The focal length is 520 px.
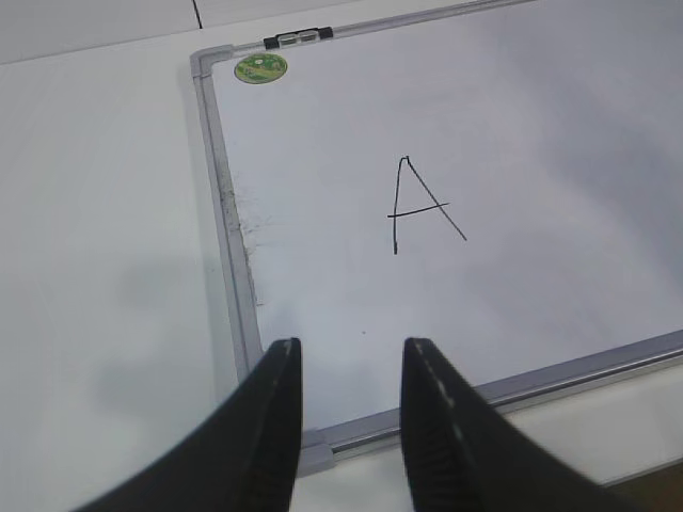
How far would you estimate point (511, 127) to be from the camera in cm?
47.3

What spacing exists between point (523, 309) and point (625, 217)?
12.3cm

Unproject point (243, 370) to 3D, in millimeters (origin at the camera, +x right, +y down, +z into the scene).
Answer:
(-63, 85, 338)

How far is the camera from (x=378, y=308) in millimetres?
361

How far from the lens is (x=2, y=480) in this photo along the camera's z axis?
0.308 m

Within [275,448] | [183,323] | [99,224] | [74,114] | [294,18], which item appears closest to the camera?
[275,448]

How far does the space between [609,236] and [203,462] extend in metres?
0.388

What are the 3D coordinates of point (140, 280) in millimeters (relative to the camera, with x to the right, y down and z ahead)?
(-151, 31, 395)

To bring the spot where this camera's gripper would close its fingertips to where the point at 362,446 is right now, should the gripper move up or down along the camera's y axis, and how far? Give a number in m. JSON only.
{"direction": "down", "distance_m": 0.089}

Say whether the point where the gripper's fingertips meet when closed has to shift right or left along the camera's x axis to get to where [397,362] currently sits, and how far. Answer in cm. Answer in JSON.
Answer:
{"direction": "right", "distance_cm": 3.4}

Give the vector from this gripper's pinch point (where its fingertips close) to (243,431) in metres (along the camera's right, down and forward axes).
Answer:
(-0.017, -0.003, -0.041)

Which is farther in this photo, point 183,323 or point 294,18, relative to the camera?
point 294,18

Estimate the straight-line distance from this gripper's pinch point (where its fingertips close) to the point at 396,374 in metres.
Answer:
0.219

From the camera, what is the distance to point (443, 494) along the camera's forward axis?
0.260 ft

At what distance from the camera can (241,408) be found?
0.086 metres

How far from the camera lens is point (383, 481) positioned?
29.7 cm

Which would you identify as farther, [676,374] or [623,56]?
[623,56]

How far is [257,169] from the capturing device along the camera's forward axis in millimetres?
457

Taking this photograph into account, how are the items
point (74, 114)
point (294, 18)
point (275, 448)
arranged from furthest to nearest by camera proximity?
point (294, 18) → point (74, 114) → point (275, 448)

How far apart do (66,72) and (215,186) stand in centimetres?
26.8

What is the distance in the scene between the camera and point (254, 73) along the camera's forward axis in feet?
1.796

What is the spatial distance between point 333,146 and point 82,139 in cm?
24.2

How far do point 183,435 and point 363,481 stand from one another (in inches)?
4.38

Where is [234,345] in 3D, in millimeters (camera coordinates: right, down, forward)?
(-72, 71, 352)

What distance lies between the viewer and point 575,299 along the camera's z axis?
359 millimetres

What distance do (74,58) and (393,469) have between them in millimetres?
554

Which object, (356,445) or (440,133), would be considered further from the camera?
(440,133)
